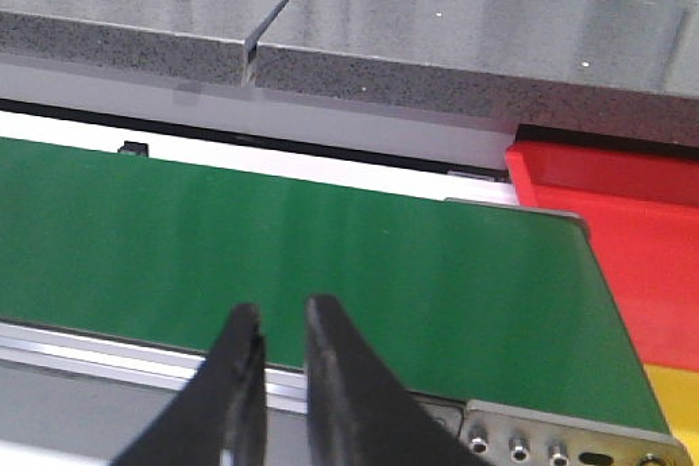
The gap between the jaw tips and the red tray at (621, 239) is about 44.5 centimetres.
